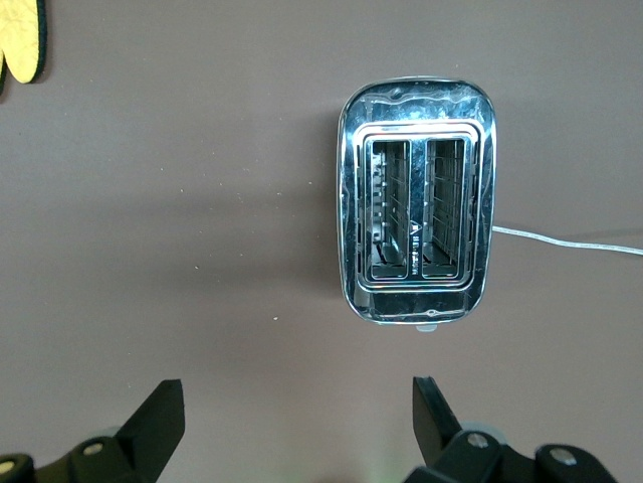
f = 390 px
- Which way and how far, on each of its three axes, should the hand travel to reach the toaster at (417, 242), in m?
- 0.109 m right, 0.033 m up, 0.239 m forward
